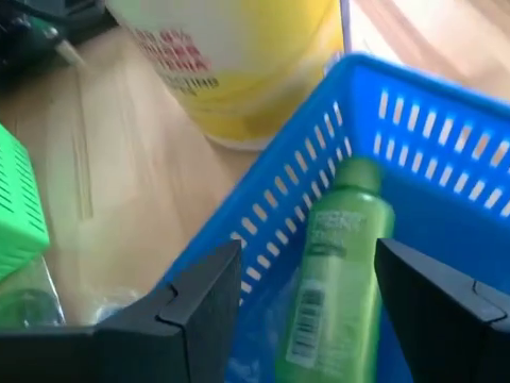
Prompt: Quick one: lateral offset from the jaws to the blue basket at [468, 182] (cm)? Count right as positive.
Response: 6.4

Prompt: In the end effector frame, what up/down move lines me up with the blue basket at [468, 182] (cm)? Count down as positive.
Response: -1.1

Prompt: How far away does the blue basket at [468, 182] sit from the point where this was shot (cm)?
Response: 13.7

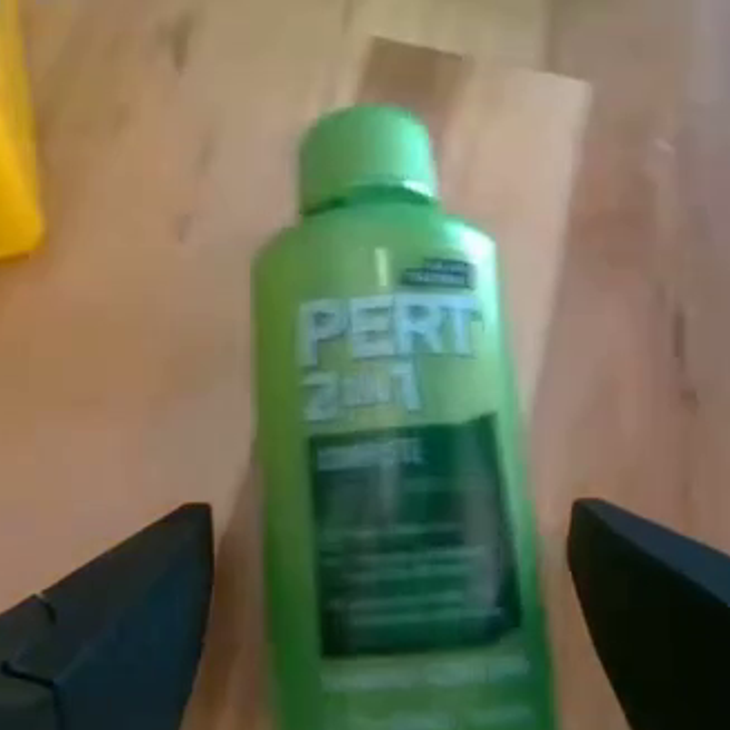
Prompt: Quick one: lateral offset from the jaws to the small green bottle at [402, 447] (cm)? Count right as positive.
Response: -0.2

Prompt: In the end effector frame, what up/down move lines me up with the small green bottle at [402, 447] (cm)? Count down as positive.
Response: -2.0

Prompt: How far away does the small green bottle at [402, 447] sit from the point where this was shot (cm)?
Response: 8.7

